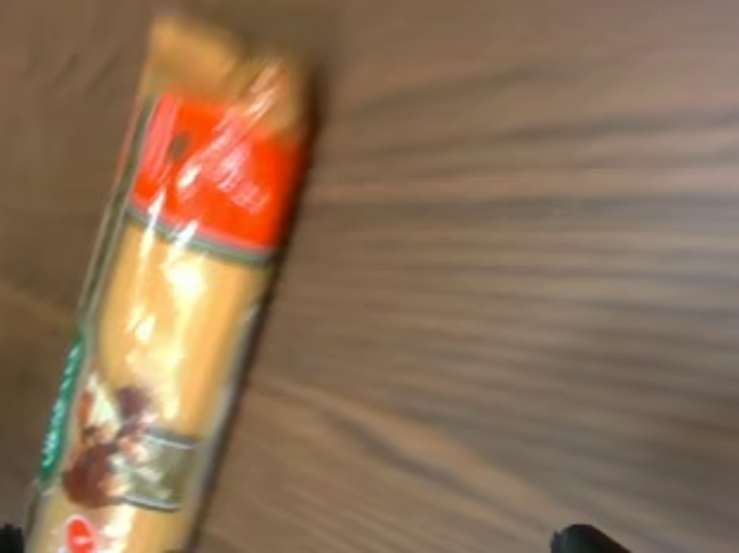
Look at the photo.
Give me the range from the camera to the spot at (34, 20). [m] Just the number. 0.375
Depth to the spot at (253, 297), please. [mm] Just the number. 282
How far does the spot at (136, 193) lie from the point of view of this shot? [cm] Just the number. 28.5
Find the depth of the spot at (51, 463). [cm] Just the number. 31.1
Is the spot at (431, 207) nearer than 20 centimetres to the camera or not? Nope.
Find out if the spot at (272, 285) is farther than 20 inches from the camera Nope.
